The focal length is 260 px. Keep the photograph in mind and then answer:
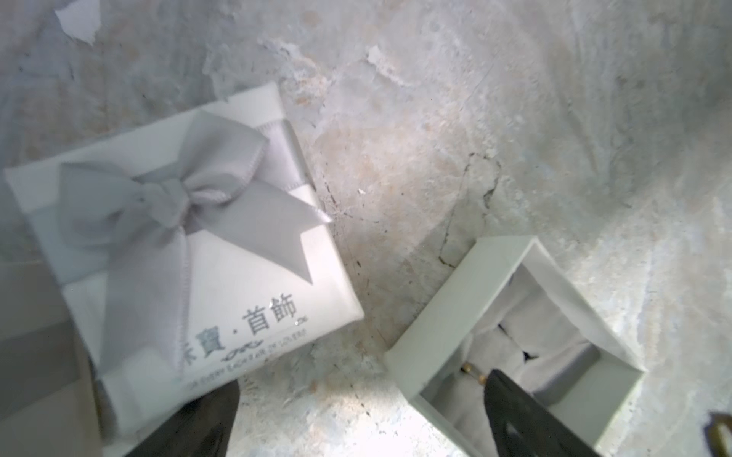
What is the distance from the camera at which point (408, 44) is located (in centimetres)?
12.3

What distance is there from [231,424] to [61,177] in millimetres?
86

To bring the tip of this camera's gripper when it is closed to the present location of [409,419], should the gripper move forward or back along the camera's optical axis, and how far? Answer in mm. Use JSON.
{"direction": "forward", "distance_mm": 25}

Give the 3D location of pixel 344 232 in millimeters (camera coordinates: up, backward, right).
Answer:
(0, -117, -8)

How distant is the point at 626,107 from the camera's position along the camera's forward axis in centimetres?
14.4

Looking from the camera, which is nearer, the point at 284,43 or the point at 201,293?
the point at 201,293

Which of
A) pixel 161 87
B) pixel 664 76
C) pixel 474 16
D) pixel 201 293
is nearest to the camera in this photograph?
pixel 201 293

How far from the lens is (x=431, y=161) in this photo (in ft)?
0.408

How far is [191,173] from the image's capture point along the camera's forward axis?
6.9cm

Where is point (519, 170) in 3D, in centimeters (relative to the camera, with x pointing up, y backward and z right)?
(3.0, -13.2, 8.2)

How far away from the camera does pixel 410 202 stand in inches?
4.81

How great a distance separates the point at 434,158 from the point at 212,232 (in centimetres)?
9.9

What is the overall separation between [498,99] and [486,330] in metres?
0.106

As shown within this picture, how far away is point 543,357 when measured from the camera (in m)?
0.117

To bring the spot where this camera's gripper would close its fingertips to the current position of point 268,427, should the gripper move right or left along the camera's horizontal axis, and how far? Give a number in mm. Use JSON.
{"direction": "left", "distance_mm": 40}

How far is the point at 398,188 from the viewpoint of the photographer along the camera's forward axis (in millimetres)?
121

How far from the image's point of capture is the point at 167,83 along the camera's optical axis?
105 mm

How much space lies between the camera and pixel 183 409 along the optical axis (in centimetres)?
7.3

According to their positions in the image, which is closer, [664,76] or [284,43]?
[284,43]

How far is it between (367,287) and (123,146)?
94mm

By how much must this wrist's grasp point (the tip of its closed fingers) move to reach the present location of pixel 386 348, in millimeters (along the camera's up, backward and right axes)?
(0, -24, 12)

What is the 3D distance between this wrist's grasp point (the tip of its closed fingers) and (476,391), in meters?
0.051

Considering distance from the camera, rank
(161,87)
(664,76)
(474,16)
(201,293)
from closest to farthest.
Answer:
(201,293)
(161,87)
(474,16)
(664,76)

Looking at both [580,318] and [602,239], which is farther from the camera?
[602,239]

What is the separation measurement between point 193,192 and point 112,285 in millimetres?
30

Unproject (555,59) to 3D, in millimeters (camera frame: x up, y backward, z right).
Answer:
(87, -137, 104)
